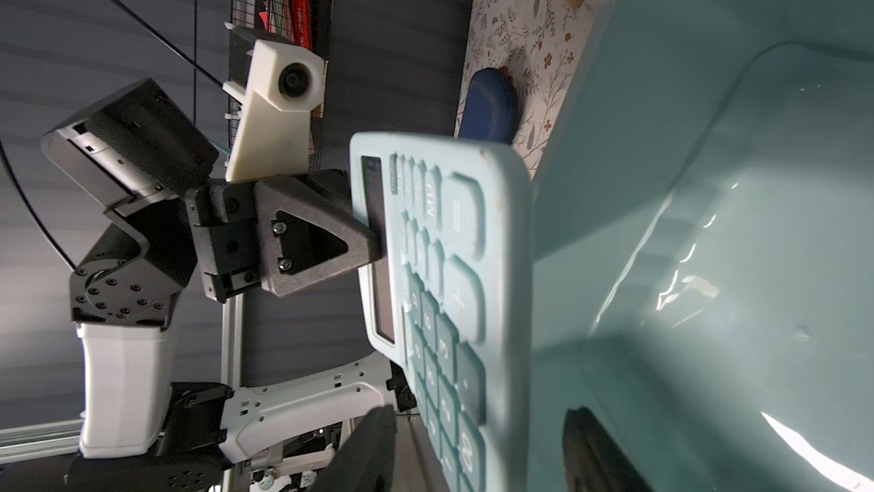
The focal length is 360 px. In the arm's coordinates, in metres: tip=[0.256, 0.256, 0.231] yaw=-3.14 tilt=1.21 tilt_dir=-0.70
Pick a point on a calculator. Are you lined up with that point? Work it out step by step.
Calculator: pixel (456, 287)
Going straight down, the gripper lands at: (850, 364)
Gap right in the image: about 0.006 m, after correcting for the viewing angle (in raw pixels, the point is left of the landing spot)
Gap up in the image: about 0.034 m
Image right, in the arm's axes = (cos(yaw), sin(yaw)) = (cos(-3.14), sin(-3.14)) = (-1.000, -0.002)
Image up, in the arm's axes = (-sin(yaw), cos(yaw)) = (0.002, -1.000)
Move = gap right * image right + gap up * image up = 0.006 * (-1.000, -0.002) + 0.034 * (0.002, -1.000) = (-0.006, -0.034) m
Goal = tip + move = (0.256, 0.256) + (-0.006, -0.034) = (0.250, 0.222) m
Distance to move = sqrt((-0.006)^2 + (-0.034)^2) = 0.035 m
Lined up (within 0.02 m)? 0.035 >= 0.02, so no
